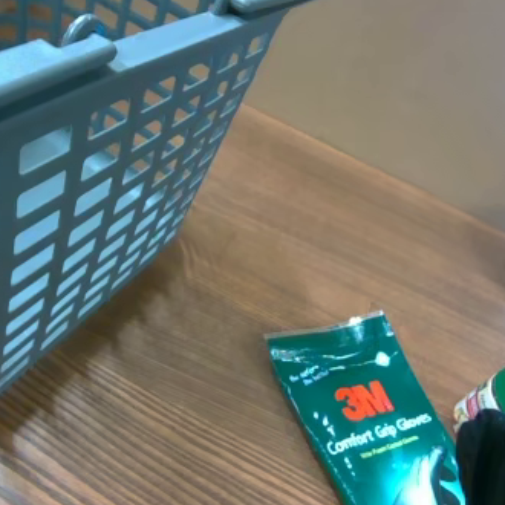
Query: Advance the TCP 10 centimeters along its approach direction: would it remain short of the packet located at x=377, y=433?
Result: Yes.
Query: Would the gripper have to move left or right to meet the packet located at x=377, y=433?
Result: Right.
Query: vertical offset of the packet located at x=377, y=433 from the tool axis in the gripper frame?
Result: Down: 23.6 centimeters.
